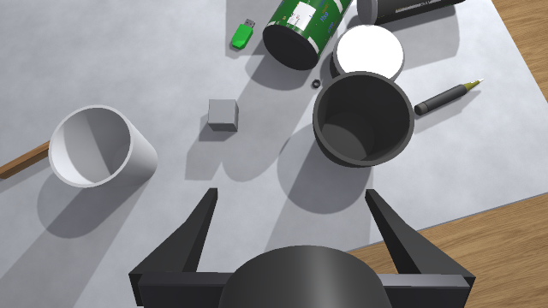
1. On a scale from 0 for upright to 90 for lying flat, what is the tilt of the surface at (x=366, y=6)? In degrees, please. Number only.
0
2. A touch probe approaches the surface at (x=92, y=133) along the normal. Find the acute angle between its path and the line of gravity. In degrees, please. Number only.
81
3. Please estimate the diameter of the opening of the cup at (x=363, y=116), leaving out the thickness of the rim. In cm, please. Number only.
8.9
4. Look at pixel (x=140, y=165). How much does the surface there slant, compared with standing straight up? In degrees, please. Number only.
8
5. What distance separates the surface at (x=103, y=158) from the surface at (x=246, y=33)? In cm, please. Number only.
23.5
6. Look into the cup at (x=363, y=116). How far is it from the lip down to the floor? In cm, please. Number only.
6.8
